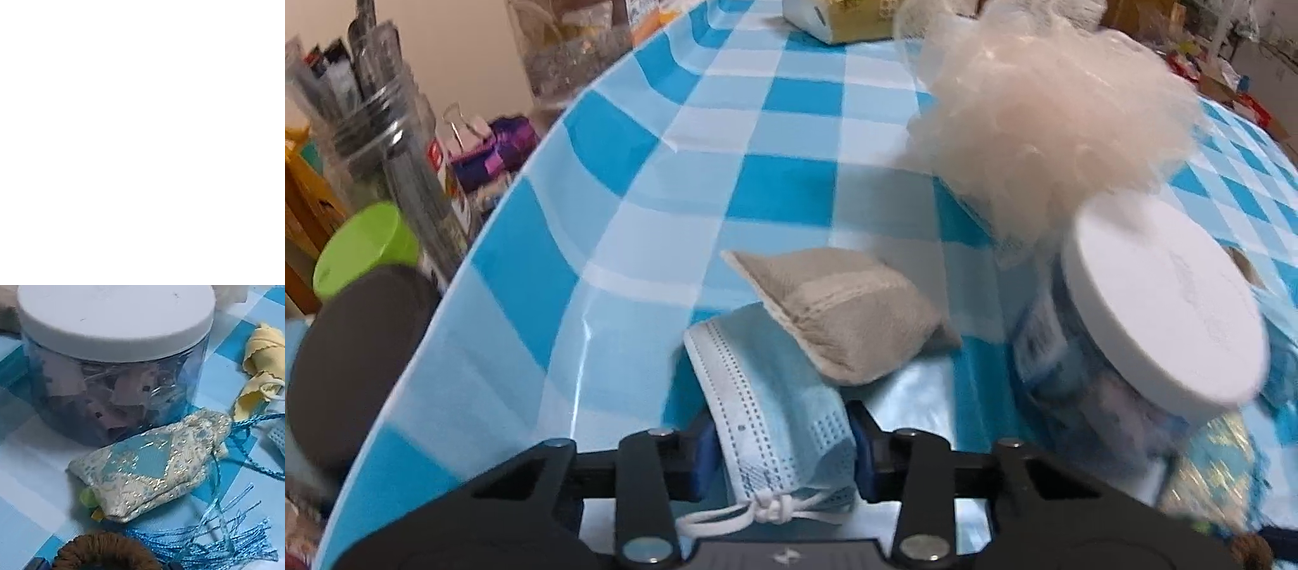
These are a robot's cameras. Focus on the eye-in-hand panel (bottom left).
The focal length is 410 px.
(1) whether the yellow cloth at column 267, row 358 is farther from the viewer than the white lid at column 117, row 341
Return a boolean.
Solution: True
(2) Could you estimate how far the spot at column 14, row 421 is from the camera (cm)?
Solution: 21.6 centimeters.
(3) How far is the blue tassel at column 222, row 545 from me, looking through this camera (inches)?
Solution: 6.9 inches.
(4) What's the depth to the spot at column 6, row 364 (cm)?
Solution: 24.9 centimeters.
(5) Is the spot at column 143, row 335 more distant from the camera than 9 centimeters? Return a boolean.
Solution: True
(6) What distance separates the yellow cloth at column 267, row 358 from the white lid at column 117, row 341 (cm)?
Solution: 12.2 centimeters.
